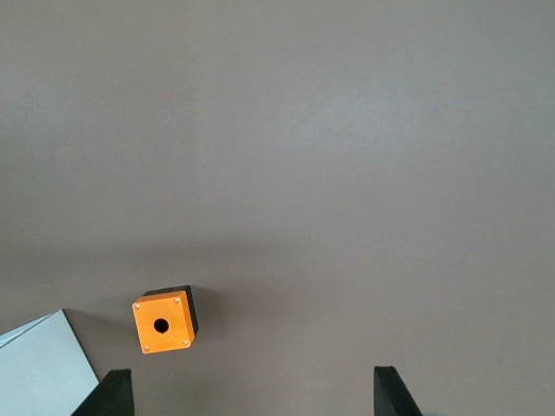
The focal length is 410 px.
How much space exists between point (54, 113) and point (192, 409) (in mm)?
515

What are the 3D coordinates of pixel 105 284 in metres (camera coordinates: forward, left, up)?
(0.645, 0.272, -0.122)

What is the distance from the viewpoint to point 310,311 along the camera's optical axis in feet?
2.103

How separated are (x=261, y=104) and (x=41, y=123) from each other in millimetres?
333

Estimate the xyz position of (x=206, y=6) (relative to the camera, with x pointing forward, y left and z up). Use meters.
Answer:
(0.600, 0.102, 0.289)

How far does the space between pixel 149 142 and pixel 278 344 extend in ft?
1.220

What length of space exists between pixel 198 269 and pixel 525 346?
1.745 ft

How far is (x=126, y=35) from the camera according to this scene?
60.7cm

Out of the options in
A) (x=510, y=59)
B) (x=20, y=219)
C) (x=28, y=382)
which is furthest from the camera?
(x=20, y=219)

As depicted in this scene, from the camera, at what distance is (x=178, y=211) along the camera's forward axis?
63.1 centimetres

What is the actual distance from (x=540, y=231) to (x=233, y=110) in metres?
0.499

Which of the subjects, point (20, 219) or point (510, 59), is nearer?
point (510, 59)

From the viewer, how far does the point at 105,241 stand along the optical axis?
63.8 centimetres

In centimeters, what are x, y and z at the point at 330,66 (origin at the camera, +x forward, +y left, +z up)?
(60.3, -7.7, 20.5)

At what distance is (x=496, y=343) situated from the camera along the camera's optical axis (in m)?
0.637

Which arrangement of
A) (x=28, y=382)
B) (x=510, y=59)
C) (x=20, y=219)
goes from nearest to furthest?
(x=28, y=382) → (x=510, y=59) → (x=20, y=219)

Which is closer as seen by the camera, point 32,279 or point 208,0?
point 208,0

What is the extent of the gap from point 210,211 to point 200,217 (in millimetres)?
18

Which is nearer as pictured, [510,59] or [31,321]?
[510,59]

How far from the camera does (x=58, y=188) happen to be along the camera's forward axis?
0.632 metres

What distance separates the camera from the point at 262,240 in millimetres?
632

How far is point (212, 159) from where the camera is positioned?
2.040 ft

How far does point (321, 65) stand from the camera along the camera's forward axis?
60.4 cm
